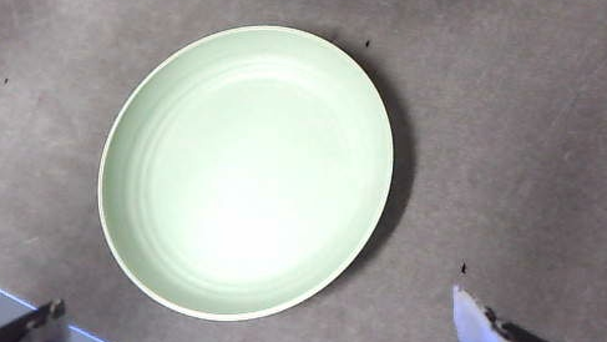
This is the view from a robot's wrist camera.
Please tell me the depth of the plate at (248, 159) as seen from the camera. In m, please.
Its depth is about 0.380 metres.
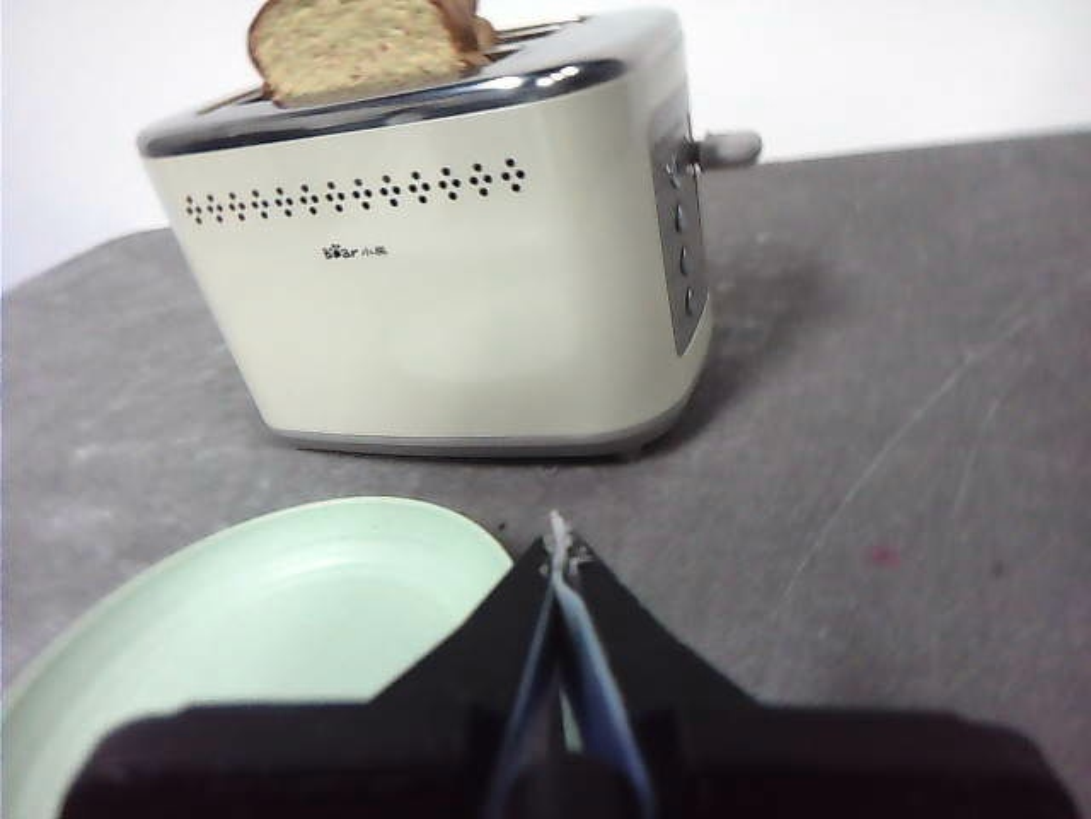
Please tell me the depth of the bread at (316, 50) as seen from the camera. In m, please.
Its depth is about 0.331 metres.
